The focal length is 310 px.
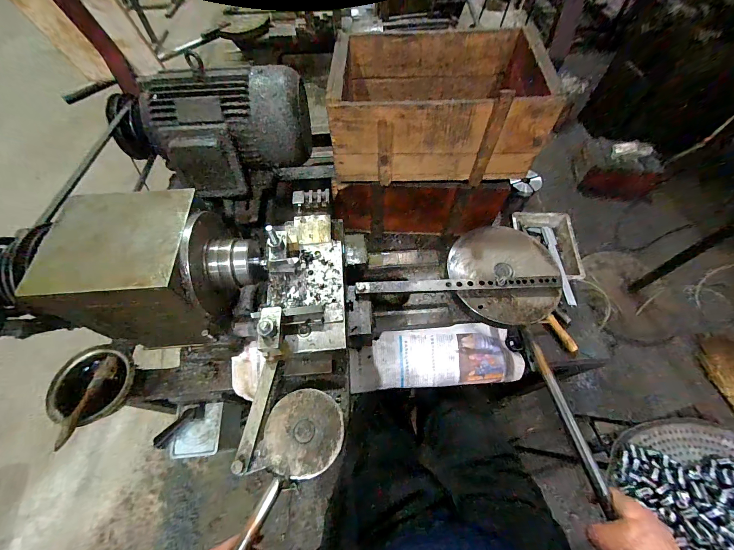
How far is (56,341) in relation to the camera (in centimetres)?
140.1

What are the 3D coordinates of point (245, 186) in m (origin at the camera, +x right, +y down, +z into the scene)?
(-0.243, -0.178, 0.619)

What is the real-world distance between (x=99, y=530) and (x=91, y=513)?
0.099m

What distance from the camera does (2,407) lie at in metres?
1.237

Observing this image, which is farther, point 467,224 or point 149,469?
point 149,469

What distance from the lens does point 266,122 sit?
588 millimetres

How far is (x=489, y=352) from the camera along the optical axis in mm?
572

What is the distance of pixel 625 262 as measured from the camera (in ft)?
4.711

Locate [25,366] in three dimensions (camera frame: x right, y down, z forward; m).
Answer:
(-1.443, 0.386, 1.304)

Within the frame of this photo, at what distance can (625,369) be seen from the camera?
1.297 meters

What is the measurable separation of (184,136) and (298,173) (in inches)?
13.38

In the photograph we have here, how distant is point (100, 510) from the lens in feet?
3.510

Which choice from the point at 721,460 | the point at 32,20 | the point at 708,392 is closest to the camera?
the point at 721,460

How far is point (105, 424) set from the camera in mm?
1200

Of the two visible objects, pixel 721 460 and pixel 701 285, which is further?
pixel 701 285

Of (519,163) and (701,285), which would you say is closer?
(519,163)

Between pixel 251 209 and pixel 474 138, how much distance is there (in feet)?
1.528

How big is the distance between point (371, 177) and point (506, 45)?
36.1 cm

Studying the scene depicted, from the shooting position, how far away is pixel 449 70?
0.624 m

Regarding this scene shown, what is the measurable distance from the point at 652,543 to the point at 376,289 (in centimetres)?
42.7

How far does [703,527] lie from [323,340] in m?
0.656

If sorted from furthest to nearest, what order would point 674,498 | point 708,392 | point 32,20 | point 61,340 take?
1. point 61,340
2. point 708,392
3. point 32,20
4. point 674,498

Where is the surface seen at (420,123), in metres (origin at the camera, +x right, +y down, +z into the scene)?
(0.084, -0.238, 0.484)
